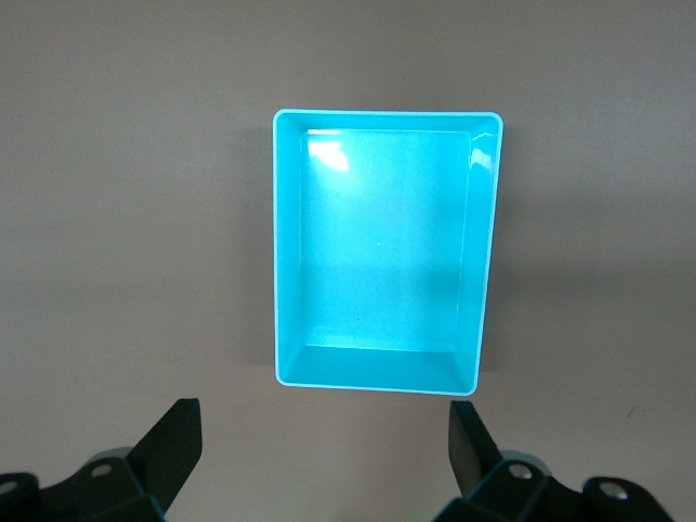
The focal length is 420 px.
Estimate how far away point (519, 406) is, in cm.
60.8
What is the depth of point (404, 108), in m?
0.53
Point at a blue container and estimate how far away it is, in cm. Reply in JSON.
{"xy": [385, 195], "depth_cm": 55.5}
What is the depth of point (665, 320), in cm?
56.8
